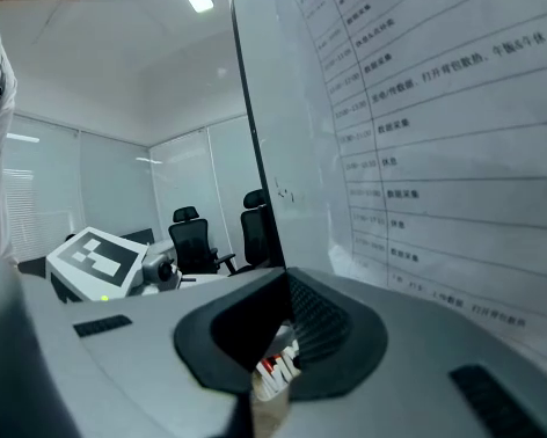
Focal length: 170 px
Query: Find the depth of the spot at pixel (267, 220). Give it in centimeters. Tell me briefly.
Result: The spot at pixel (267, 220) appears at a camera distance of 28.1 centimeters.
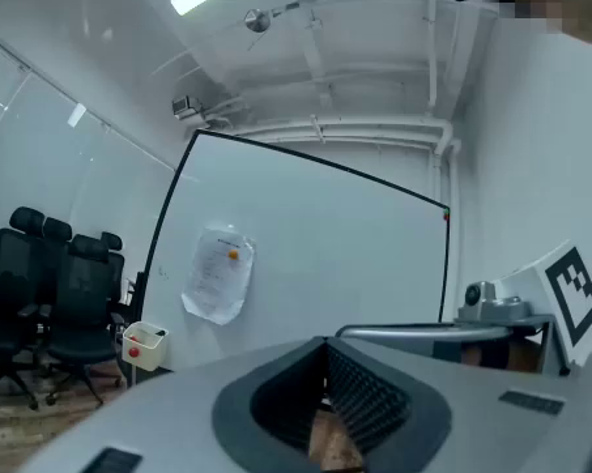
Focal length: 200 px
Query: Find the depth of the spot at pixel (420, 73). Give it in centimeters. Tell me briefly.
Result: The spot at pixel (420, 73) appears at a camera distance of 150.9 centimeters.
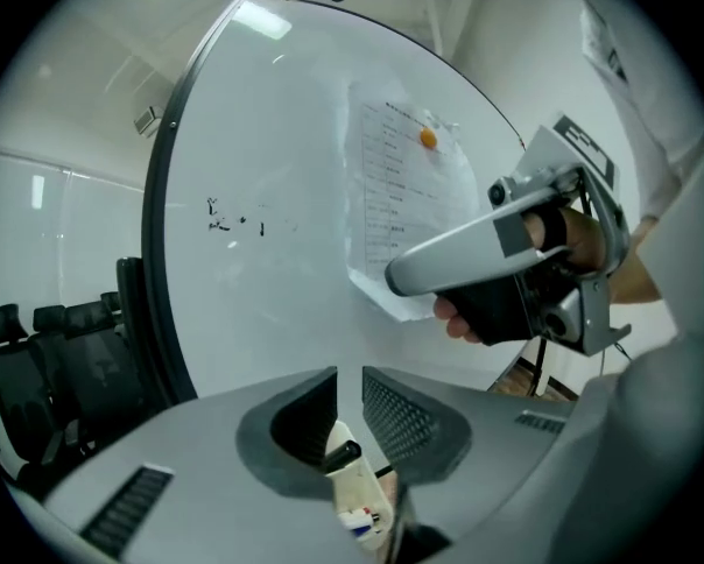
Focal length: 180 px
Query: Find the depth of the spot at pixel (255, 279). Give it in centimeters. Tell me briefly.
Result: The spot at pixel (255, 279) appears at a camera distance of 11.7 centimeters.
